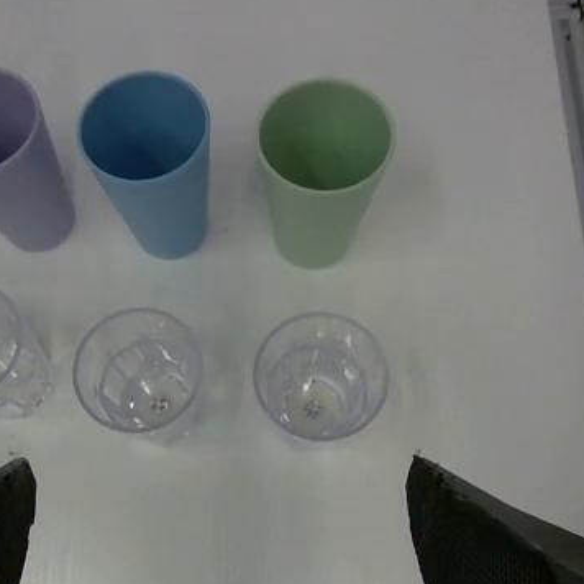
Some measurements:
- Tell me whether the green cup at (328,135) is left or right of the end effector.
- Right.
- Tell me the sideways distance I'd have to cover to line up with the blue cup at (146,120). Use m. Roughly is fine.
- 0.05 m left.
